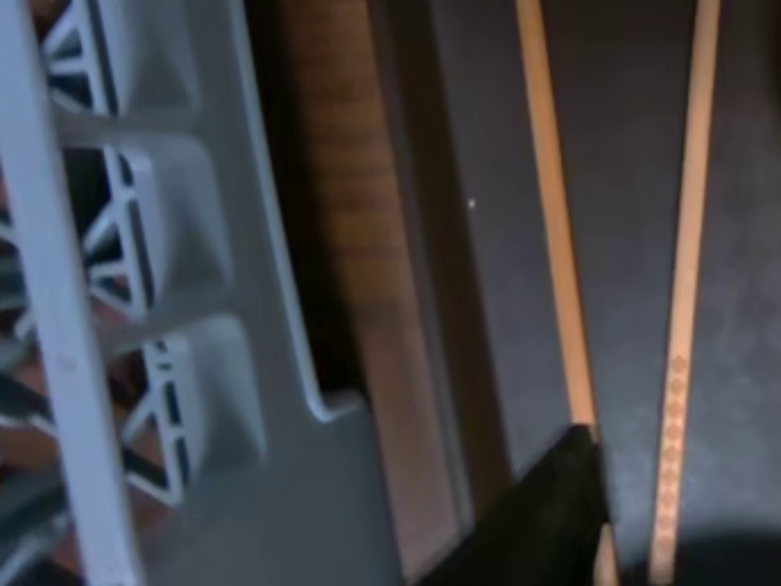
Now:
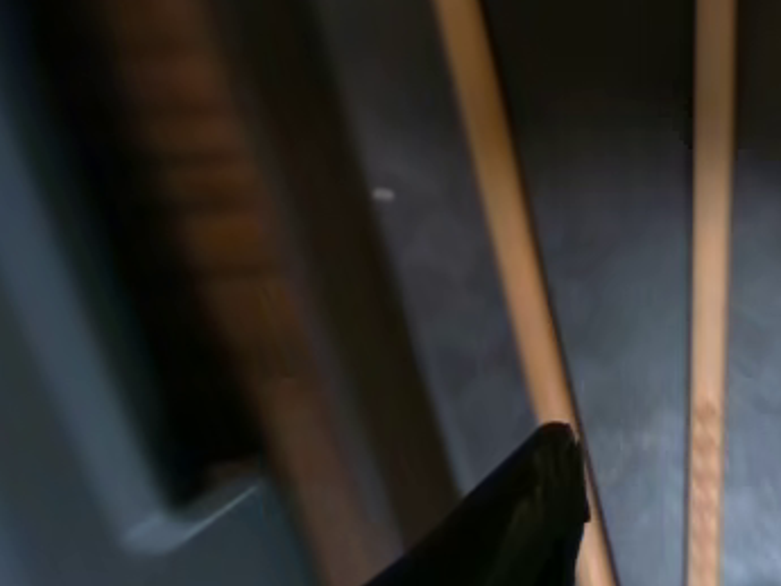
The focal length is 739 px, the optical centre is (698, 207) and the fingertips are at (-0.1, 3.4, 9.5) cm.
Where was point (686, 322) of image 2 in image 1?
[668, 297]
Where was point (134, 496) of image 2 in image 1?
[308, 382]
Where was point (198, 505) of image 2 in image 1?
[333, 401]
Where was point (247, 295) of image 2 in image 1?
[369, 271]
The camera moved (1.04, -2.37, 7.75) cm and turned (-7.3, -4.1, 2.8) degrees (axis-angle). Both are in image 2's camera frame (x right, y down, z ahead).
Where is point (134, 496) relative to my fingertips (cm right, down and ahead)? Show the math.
Same point in image 1: (308, 382)
Lens distortion: small
Corrected for the turn = (308, 382) rotated by (7.3, 4.1, -2.8) degrees = (387, 297)
Parallax in x = 387 - 134 = 253 px
Pixels from centre = 387 - 698 = -311 px
Depth = (focal length * move right - pixels from centre * move ahead) / parallax = (739 * 1.04 - (-311) * 7.75) / 253 = (768.56 - (-2410.25)) / 253 = 3178.81 / 253 = 12.6 cm
Right of the camera ~ -9.8 cm
Down from the camera ~ 5.0 cm
From the fingertips = (right, down, depth) - fingertips = (-9.8, 5.0, 12.6) - (-0.1, 3.4, 9.5) = (-9.7, 1.6, 3.1) cm
Between the fingers? no
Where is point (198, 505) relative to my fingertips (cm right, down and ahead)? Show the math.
Same point in image 1: (333, 401)
Lens distortion: small
Corrected for the turn = (333, 401) rotated by (7.3, 4.1, -2.8) degrees = (412, 314)
Parallax in x = 412 - 198 = 214 px
Pixels from centre = 412 - 698 = -286 px
Depth = (focal length * move right - pixels from centre * move ahead) / parallax = (739 * 1.04 - (-286) * 7.75) / 214 = (768.56 - (-2216.5)) / 214 = 2985.06 / 214 = 13.9 cm
Right of the camera = (x - centre x) * depth / focal length = (198 - 698) * 13.9 / 739 = -9.4 cm
Down from the camera = (y - centre y) * depth / focal length = (505 - 207) * 13.9 / 739 = 5.6 cm
From the fingertips = (right, down, depth) - fingertips = (-9.4, 5.6, 13.9) - (-0.1, 3.4, 9.5) = (-9.3, 2.2, 4.4) cm
Between the fingers? no
